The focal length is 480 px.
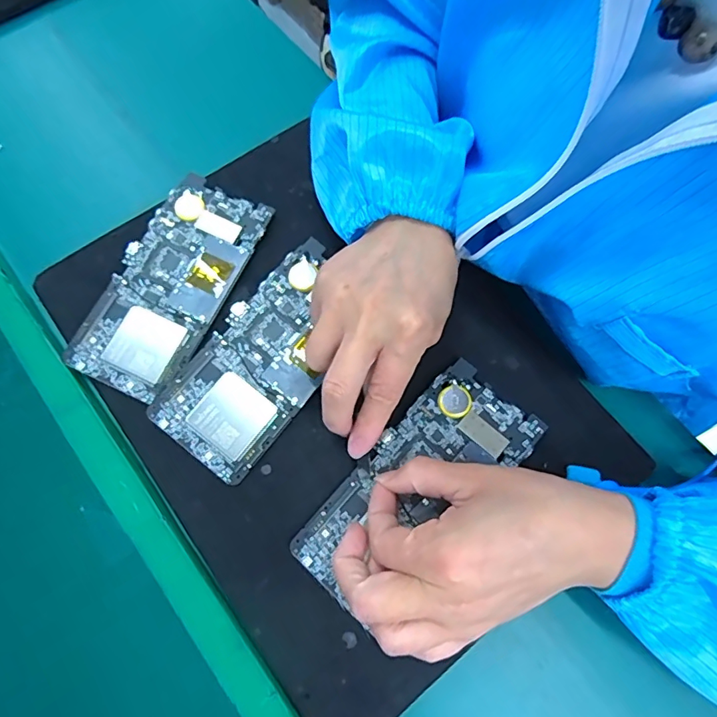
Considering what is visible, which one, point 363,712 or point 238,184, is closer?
point 363,712

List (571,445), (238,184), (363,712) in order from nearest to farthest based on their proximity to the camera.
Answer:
(363,712)
(571,445)
(238,184)

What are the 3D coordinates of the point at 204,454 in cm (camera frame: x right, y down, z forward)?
(-9.3, 5.8, 29.2)

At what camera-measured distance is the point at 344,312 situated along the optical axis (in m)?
0.26

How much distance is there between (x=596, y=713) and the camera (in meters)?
1.03

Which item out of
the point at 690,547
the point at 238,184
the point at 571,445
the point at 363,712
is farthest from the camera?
the point at 238,184

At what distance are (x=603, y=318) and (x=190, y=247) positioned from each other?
258 millimetres

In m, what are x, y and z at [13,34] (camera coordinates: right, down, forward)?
(-0.295, -0.277, 0.414)

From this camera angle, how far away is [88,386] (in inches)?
11.93

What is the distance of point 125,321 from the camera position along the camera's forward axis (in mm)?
312

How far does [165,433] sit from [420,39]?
12.04 inches

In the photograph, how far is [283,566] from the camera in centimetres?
27.5

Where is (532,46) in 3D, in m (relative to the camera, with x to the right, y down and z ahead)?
(0.084, -0.151, 0.235)

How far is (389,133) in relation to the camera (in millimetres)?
278

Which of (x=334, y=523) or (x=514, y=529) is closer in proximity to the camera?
(x=514, y=529)

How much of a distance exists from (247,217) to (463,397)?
0.637 feet

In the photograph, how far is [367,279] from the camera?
10.33 inches

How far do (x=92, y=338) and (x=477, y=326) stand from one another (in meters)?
0.25

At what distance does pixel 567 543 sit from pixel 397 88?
0.29 metres

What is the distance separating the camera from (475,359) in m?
0.32

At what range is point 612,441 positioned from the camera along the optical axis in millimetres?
309

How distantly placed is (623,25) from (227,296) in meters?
0.24
